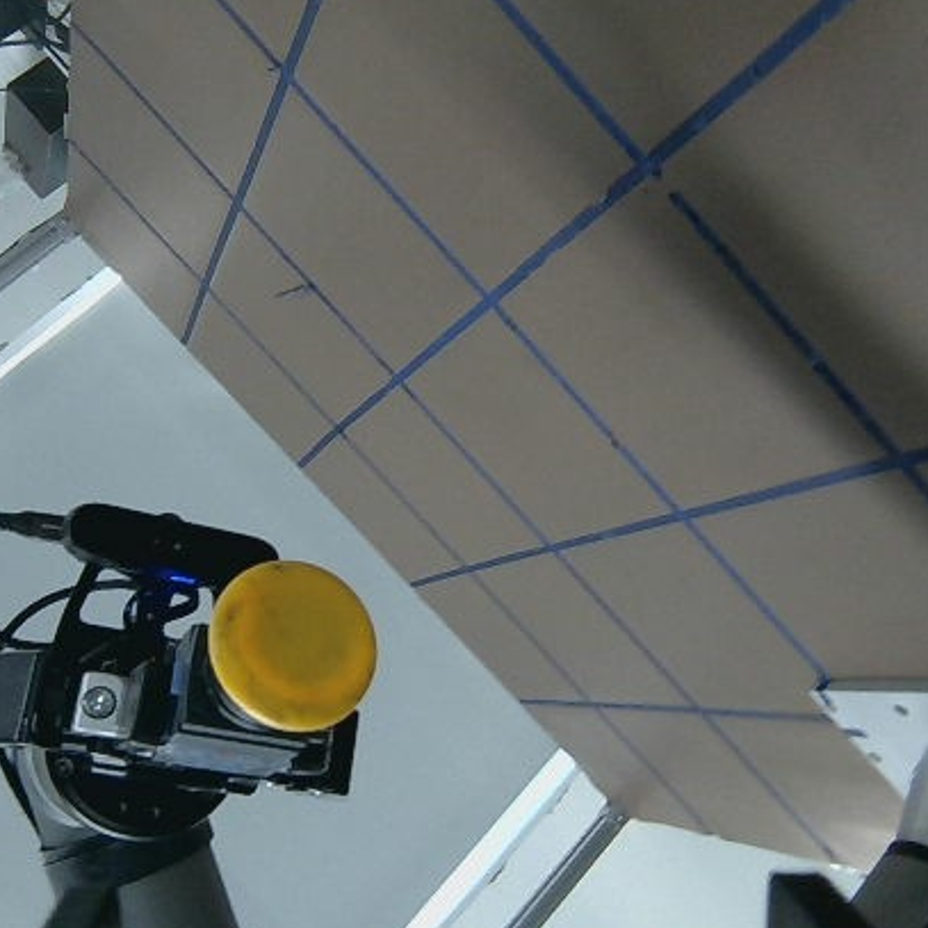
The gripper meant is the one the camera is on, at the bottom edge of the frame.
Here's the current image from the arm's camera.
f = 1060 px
Align with the cap near x=292, y=635: left or right? Format: JSON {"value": "left"}
How far ahead, along the approach direction, is the cap near x=292, y=635 from the gripper fingers? In centimeters, please. Format: JSON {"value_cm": 14.3}
